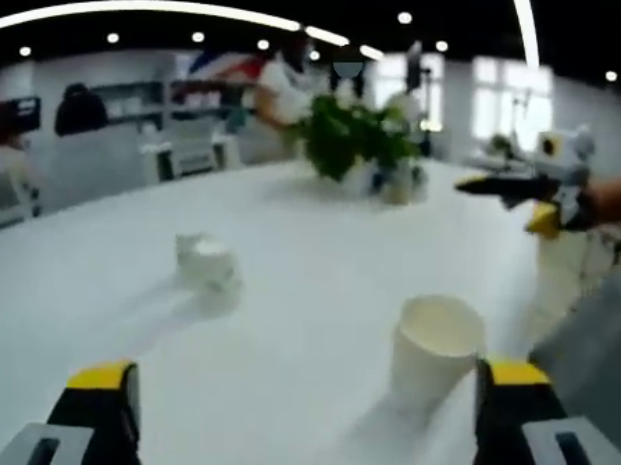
<question>Distance from the white counter seen at [281, 260] to the spot at [135, 318]?</question>
<answer>about 25.5 cm</answer>
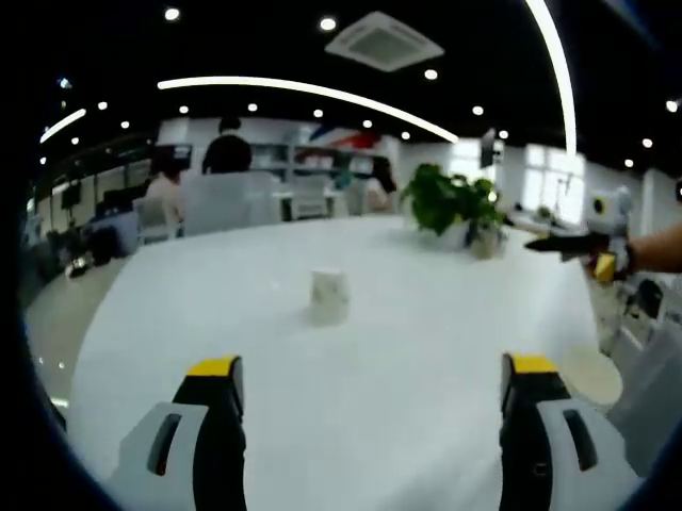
<question>Distance from the white table seen at [212, 309] to the spot at [374, 217]?</question>
<answer>about 108.1 cm</answer>
